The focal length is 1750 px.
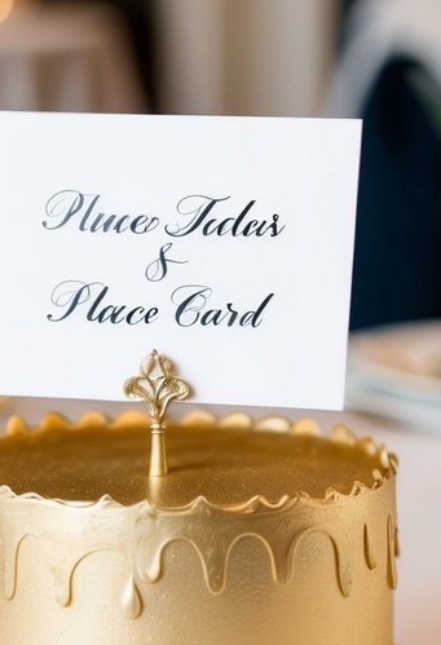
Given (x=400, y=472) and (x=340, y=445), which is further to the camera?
(x=400, y=472)

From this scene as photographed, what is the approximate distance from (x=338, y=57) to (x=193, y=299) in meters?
4.03

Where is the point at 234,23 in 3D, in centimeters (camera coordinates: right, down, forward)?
(5, -112, 656)

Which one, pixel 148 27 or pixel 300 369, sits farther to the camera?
pixel 148 27

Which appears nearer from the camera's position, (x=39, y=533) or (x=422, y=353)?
(x=39, y=533)

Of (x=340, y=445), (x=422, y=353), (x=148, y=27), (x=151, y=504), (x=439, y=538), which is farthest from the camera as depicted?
(x=148, y=27)

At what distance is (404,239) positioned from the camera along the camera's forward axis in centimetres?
287

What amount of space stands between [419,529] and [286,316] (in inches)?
17.0

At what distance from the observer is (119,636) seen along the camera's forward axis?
621 mm

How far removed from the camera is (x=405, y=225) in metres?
2.87

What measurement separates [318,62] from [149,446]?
572 centimetres

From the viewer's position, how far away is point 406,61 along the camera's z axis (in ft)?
9.45

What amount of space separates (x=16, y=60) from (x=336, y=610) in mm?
3738

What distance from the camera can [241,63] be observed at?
21.8ft

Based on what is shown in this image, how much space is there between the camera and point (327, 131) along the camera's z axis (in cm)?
66

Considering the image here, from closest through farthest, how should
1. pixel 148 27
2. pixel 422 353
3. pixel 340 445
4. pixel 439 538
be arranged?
pixel 340 445, pixel 439 538, pixel 422 353, pixel 148 27

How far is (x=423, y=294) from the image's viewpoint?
2.88m

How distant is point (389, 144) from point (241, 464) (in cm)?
220

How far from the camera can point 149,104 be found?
265 inches

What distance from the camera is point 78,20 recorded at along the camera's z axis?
540 cm

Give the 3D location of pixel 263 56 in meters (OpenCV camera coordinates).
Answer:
(0.16, -1.00, 6.61)

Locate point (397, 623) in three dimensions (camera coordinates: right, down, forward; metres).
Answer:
(0.09, 0.15, 0.89)

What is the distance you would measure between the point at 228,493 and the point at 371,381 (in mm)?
714
